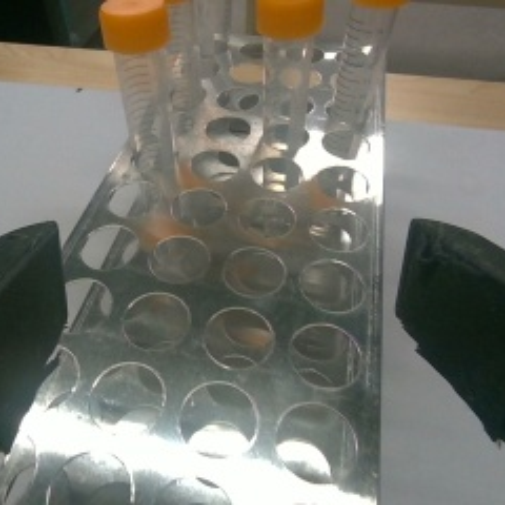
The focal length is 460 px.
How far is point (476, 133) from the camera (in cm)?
29.9
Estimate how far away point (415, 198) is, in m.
0.26
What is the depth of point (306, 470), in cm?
10.4
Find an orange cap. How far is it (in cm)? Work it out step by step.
Position in the image: (142, 38)
Endpoints: (102, 27), (167, 27)
Apparent size = 167 - 102 = 65 px
True size ≈ 2.0 cm
Depth = focal length · true size / apparent size = 460 · 2.0 / 65 = 14.2 cm
